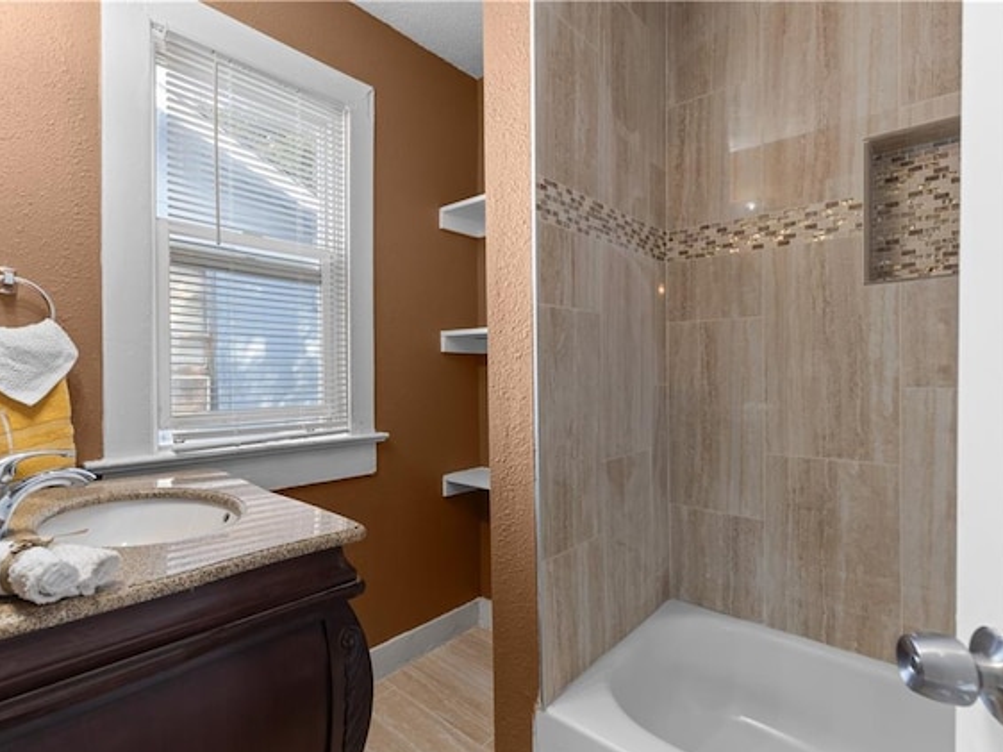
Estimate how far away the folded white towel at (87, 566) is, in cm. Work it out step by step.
Opposite edges: (52, 551), (117, 551)
True size: about 8.5 cm
Apparent size = 117 - 52 = 65 px
Focal length: about 560 px
Distance from the camera = focal length * true size / apparent size = 560 * 8.5 / 65 = 73.2 cm
